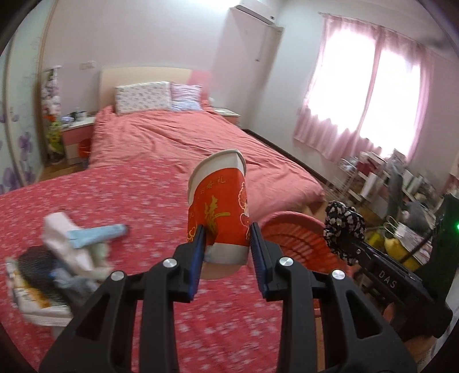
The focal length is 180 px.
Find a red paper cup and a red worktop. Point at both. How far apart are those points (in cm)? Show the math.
Red paper cup: pixel (219, 206), depth ≈ 11.5 cm
Red worktop: pixel (115, 200), depth ≈ 32.9 cm
Offset across the image ≈ 24.4 cm
Depth offset = 32.9 − 11.5 = 21.4 cm
Total distance = √(offset across the image² + depth offset²) = √(24.4² + 21.4²) = 32.5 cm
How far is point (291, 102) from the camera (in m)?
2.455
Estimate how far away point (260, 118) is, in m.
3.008
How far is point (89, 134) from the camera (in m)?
1.372
